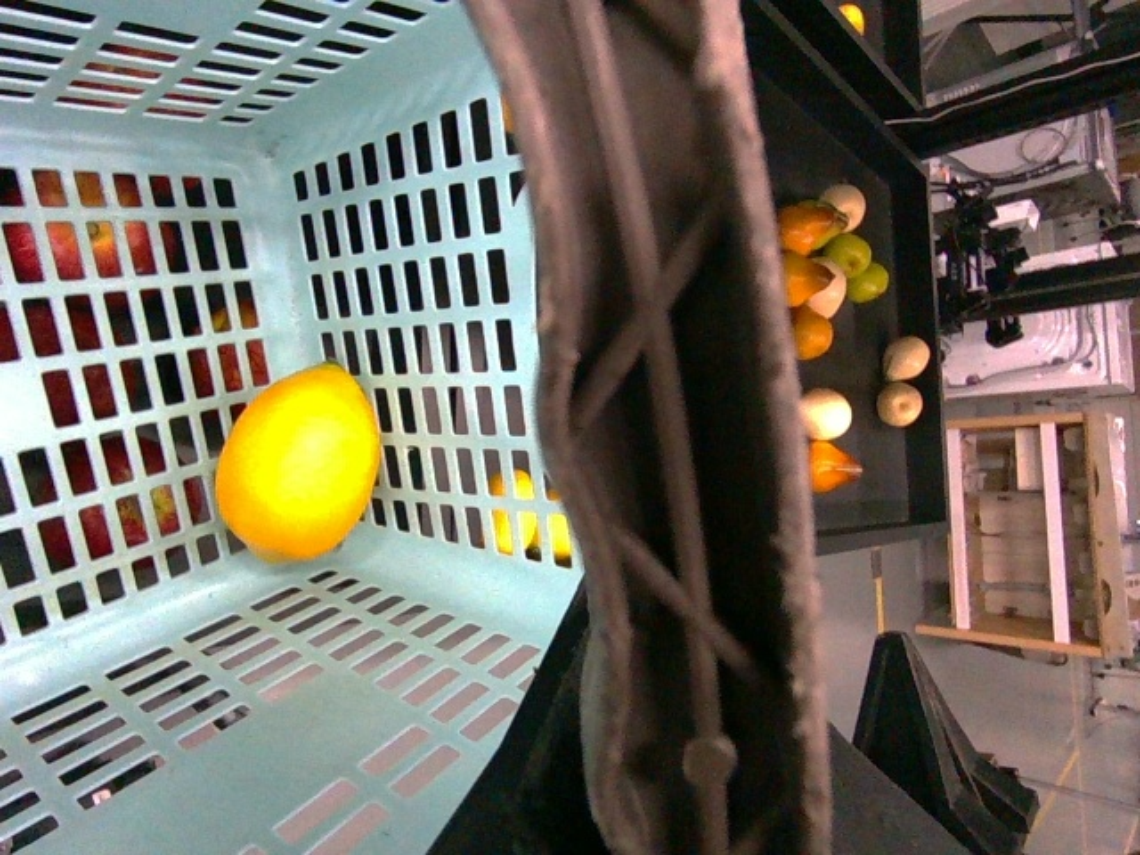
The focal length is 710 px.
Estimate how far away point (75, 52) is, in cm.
20.7
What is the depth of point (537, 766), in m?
0.069
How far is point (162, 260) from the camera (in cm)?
28.4
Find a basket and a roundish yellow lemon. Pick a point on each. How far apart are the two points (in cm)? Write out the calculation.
Basket: at (236, 212), depth ≈ 30.5 cm
Roundish yellow lemon: at (298, 464), depth ≈ 28.2 cm
Offset across the image ≈ 11.4 cm
Depth offset = 30.5 - 28.2 = 2.3 cm
Straight-line distance = √(offset across the image² + depth offset²) = √(11.4² + 2.3²) = 11.6 cm
